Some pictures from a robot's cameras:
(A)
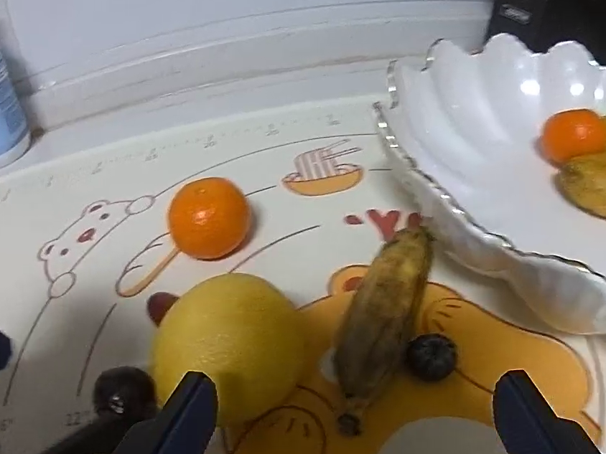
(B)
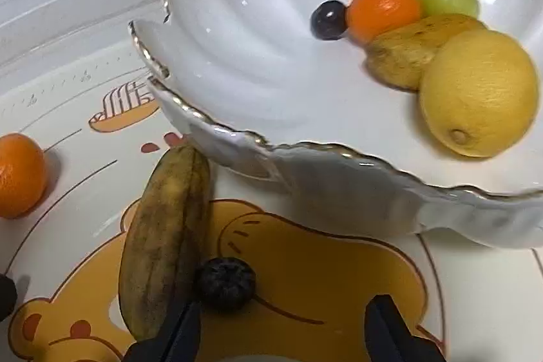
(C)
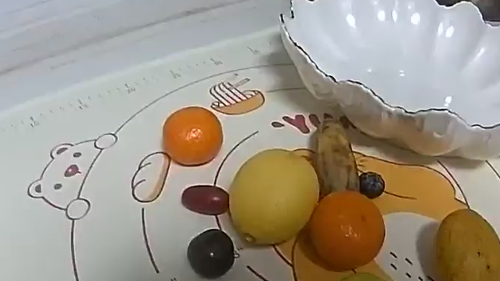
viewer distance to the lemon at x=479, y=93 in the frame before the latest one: 13.7 cm
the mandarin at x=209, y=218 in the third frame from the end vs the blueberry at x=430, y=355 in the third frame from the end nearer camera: the blueberry
